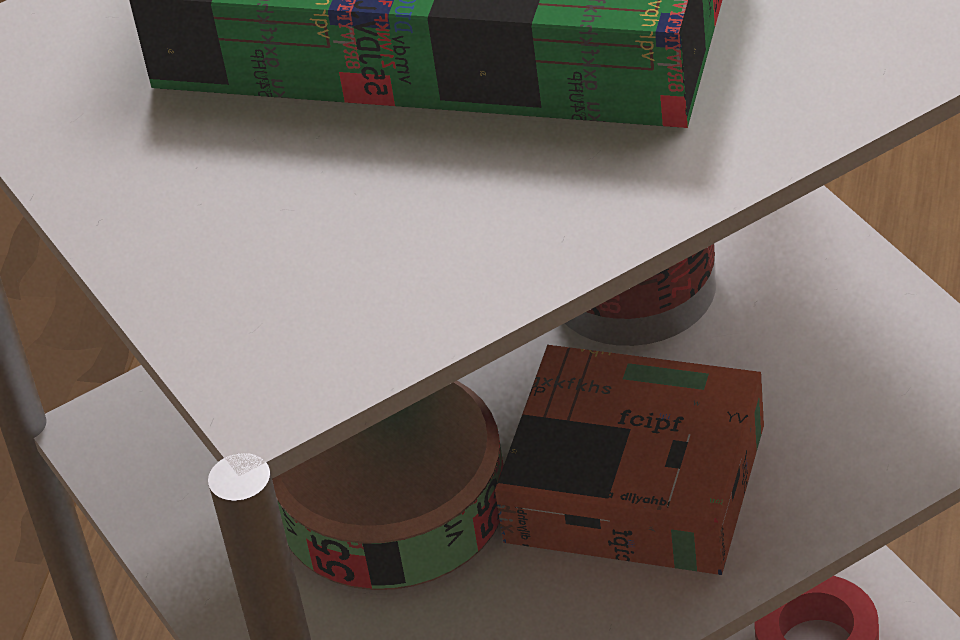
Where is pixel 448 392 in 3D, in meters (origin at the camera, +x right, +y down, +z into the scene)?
(-0.012, 0.027, 1.022)

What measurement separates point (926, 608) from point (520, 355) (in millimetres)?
248

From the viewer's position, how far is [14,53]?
94.1 centimetres

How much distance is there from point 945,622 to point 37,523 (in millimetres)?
392

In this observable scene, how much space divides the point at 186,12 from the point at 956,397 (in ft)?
1.101

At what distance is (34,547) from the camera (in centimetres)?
220.6

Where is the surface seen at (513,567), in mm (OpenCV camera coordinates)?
(12, 89, 1006)

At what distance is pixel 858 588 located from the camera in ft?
3.934

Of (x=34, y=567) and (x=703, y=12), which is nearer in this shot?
(x=703, y=12)

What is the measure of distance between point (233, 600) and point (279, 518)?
0.695 ft

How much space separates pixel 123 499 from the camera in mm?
1050

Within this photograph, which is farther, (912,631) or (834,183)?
(834,183)

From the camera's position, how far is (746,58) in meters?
0.898

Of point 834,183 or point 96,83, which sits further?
point 834,183

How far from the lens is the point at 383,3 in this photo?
2.875 feet

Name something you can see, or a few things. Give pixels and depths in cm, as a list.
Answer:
- box [632,459]: 99.5 cm

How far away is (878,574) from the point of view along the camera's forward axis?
1.228 meters

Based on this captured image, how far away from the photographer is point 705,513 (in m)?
0.974
